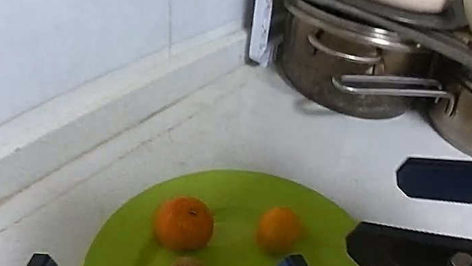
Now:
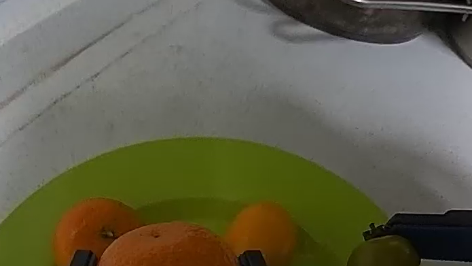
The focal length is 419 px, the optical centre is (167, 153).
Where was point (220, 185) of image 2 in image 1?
[255, 200]
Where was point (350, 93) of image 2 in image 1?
[344, 153]
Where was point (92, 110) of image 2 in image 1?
[169, 152]
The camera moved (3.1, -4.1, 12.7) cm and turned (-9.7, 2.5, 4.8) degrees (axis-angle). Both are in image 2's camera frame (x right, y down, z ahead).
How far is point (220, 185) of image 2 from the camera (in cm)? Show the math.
Same point in image 1: (255, 200)
Lens distortion: small
Without the rotation = (255, 200) rotated by (9.7, -2.5, -4.8) degrees = (236, 122)
Shift in y = 122 - 185 = -63 px
Pixels from centre = 122 - 153 = -31 px
Depth = (focal length × move down - pixels from centre × move ahead) / shift = (419 × (-4.1) - (-31) × 12.7) / (-63) = (-1717.9 - (-393.7)) / (-63) = -1324.2 / (-63) = 21.0 cm
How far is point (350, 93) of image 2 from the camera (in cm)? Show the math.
Same point in image 1: (344, 153)
Lens distortion: too large to triangulate
Depth by eye ≈ 27.7 cm
